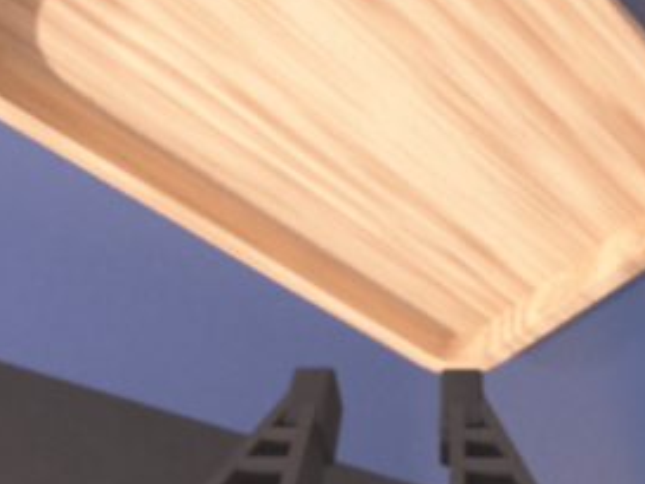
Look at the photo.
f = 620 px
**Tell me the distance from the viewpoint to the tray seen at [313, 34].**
19.4 cm

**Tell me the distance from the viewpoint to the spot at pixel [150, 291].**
28.3 cm

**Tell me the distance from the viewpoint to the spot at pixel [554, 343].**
26.1 cm

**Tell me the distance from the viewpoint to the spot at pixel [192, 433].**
66.0 cm

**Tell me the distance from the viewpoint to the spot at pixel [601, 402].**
28.1 cm

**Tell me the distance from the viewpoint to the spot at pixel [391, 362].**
28.7 cm

